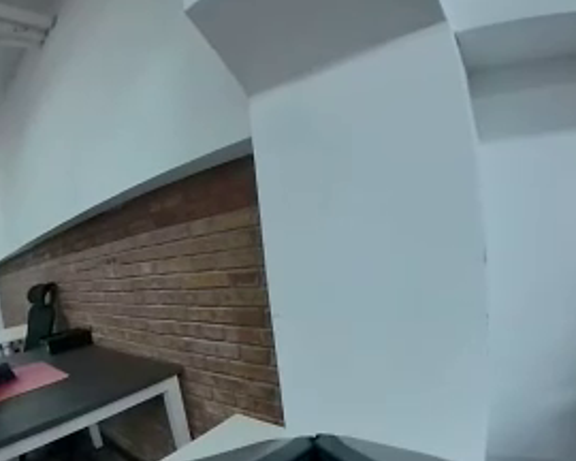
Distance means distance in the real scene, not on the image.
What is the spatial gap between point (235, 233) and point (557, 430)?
954 mm

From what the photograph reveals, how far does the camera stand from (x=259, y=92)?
646 millimetres

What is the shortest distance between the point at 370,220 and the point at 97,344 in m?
1.75

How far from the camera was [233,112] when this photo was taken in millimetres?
760

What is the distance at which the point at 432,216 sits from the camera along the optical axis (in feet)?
1.49

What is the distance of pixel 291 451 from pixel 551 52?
72.0cm

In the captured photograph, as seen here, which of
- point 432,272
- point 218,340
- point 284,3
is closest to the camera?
point 432,272

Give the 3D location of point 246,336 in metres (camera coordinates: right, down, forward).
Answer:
(-0.132, 0.322, 0.950)

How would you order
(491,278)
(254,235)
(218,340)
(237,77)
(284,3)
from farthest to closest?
(218,340) > (254,235) > (237,77) > (491,278) > (284,3)

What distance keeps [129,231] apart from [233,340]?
696 mm

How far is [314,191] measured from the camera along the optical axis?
573 mm

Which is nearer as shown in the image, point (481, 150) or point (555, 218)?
point (555, 218)

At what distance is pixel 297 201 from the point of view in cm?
59.5

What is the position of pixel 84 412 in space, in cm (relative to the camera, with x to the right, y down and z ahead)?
(-66.6, 55.4, 83.9)

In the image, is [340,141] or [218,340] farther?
[218,340]

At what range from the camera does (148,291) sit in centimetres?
125.2

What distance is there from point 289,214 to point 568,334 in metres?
0.59

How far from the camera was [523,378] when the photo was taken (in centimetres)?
49.7

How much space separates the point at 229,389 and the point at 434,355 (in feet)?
2.60

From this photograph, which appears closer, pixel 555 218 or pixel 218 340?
pixel 555 218

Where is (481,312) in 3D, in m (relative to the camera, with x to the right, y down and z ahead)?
(0.280, 0.114, 0.406)

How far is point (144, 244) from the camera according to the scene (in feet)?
4.11

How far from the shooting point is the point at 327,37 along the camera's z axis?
0.52m
